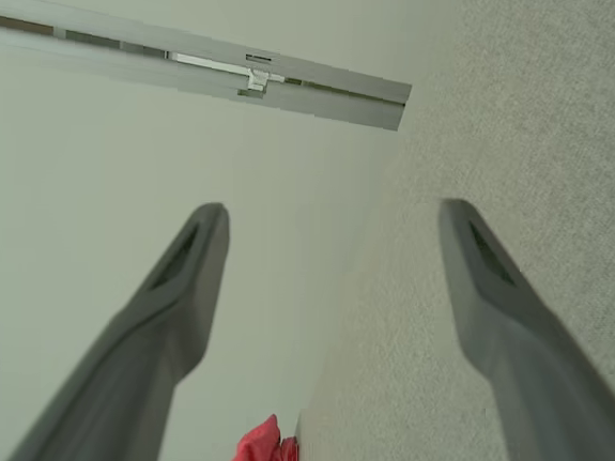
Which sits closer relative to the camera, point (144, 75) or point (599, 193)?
point (599, 193)

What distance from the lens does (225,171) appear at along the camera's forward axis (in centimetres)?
80.8

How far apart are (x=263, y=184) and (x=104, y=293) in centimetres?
34.1

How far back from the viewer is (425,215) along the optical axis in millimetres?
350

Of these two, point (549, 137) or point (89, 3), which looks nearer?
point (549, 137)

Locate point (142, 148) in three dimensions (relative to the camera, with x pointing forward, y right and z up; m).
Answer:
(0.770, -0.242, 0.121)

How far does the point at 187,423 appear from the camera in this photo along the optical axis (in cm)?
113.8

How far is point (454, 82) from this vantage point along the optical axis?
34.1 centimetres

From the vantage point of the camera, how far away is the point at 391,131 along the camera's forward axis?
784 millimetres

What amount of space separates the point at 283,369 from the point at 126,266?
38.0 centimetres

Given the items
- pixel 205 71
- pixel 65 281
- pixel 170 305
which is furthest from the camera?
pixel 65 281

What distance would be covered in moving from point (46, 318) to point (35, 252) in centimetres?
14.0

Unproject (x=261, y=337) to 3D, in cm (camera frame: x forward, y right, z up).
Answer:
(101.7, -8.6, -19.9)

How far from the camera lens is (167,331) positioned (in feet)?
0.268

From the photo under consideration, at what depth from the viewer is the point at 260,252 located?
0.905 metres

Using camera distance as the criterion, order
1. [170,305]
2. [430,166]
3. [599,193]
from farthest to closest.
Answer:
1. [430,166]
2. [599,193]
3. [170,305]

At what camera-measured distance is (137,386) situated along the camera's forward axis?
0.073 meters

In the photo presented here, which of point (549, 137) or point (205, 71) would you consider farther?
point (205, 71)

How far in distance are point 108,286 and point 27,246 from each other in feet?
0.469

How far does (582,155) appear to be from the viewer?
0.212 metres

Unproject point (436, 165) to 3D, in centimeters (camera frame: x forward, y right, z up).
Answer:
(34.6, 8.5, 4.3)

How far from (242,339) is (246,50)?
1.795ft

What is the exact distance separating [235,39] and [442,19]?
0.378 m
